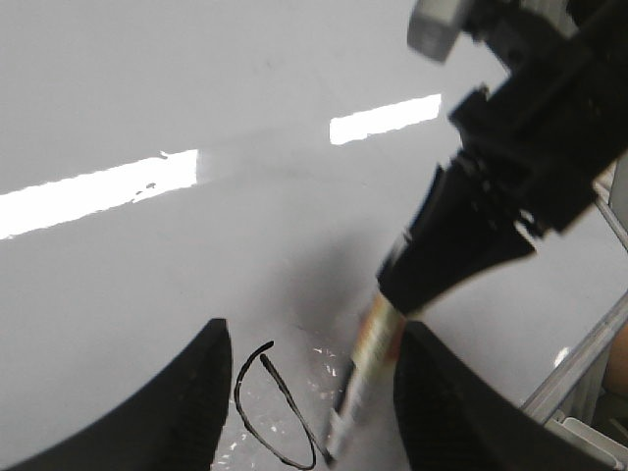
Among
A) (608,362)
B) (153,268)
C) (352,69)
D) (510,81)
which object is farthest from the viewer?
(608,362)

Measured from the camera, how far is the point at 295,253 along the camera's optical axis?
1.056 ft

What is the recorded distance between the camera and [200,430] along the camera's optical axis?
0.09 metres

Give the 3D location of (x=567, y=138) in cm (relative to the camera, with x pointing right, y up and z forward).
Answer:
(11.3, 3.5, 21.9)

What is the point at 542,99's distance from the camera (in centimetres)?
22.3

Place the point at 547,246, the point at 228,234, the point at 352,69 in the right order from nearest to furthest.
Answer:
the point at 228,234, the point at 352,69, the point at 547,246

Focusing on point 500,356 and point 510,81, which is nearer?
point 510,81

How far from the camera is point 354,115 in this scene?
415 mm

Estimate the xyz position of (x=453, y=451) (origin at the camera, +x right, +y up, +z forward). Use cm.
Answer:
(2.2, -3.8, 7.8)

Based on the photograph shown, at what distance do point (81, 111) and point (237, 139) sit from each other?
98 mm

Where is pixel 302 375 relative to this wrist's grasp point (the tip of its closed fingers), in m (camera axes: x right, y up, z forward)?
(-0.007, -0.061, 0.171)

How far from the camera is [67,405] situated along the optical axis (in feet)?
0.73

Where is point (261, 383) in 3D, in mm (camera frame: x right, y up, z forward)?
(-30, -94, 273)

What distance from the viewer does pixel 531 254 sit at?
0.799 ft

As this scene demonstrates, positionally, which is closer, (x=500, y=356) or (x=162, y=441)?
(x=162, y=441)

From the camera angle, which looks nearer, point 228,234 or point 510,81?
point 510,81

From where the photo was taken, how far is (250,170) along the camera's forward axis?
33.2 cm

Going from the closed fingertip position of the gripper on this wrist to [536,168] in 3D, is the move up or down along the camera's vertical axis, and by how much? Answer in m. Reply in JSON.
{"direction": "up", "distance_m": 0.052}

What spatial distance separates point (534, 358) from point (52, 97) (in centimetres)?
39.8

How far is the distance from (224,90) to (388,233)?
16.2cm

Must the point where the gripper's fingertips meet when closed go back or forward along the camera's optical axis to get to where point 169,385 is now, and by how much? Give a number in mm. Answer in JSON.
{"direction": "back", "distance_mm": 35}

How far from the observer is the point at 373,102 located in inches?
17.16

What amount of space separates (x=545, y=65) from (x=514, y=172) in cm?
5.7

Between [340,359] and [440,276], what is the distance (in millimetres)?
94

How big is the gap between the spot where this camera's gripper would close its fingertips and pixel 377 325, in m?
0.16

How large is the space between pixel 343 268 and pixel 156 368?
0.14 meters

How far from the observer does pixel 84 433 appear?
6.7cm
